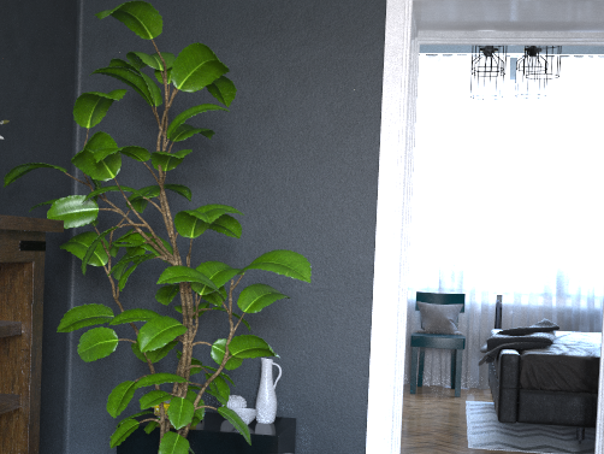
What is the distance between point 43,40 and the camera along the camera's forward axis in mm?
4393

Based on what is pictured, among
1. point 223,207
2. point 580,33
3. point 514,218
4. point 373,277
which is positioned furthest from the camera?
point 514,218

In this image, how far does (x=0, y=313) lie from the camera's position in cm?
333

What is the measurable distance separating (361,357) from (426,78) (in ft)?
16.2

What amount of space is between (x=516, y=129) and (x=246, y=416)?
17.7ft

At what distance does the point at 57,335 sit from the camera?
4.62m

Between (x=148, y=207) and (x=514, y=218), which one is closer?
(x=148, y=207)

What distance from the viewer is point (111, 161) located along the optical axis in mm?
3506

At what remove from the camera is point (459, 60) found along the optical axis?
9.06 metres

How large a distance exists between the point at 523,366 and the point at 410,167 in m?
1.56

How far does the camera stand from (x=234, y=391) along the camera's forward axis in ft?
15.2

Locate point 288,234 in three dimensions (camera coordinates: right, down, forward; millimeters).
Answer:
(-61, 33, 4620)

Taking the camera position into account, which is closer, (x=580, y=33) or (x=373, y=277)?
(x=373, y=277)

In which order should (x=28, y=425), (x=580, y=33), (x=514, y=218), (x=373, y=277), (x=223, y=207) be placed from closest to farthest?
1. (x=28, y=425)
2. (x=223, y=207)
3. (x=373, y=277)
4. (x=580, y=33)
5. (x=514, y=218)

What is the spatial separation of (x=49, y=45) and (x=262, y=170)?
3.38 ft

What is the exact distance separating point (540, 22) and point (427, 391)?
13.5 feet

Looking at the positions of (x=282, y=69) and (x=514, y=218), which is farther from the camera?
(x=514, y=218)

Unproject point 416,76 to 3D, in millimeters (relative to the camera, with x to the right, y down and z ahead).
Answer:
(580, -758, 5500)

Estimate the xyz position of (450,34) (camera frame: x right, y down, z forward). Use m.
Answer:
(0.74, -0.96, 5.45)

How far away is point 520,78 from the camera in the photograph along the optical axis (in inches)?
354

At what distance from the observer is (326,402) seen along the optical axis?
4.58 metres

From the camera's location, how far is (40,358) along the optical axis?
333 cm

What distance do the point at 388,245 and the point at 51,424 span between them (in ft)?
5.42
